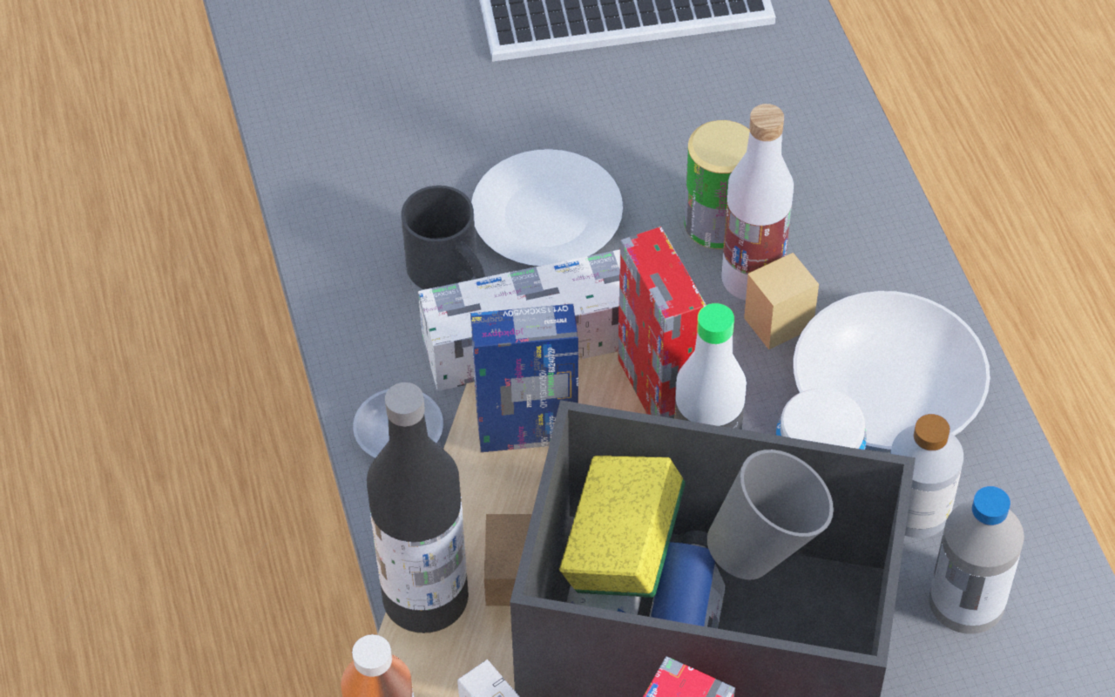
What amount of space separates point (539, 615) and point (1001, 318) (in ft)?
4.566

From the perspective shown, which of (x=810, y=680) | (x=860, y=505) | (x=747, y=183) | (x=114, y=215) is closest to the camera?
(x=810, y=680)

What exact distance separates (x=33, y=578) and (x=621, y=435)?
115.1 centimetres

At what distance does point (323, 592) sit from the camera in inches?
113.34

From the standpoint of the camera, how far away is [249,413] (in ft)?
9.968

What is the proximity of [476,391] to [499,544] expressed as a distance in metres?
0.139

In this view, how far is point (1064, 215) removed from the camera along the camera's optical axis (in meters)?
3.220

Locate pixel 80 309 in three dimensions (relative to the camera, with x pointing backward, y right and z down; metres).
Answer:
(-3.141, -0.634, -0.052)

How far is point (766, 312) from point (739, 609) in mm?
299

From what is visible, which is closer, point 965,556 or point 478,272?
point 965,556

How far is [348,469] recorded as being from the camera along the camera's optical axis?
2163 mm

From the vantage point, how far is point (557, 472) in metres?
1.988

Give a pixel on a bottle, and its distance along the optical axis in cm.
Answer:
(757, 203), 215.9 cm

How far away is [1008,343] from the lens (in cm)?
309.2

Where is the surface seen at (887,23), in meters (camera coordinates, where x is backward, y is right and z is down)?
(-3.438, 0.479, -0.473)

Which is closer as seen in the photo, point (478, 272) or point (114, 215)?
point (478, 272)

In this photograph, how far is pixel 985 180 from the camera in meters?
3.258

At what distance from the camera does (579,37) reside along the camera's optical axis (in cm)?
246.3
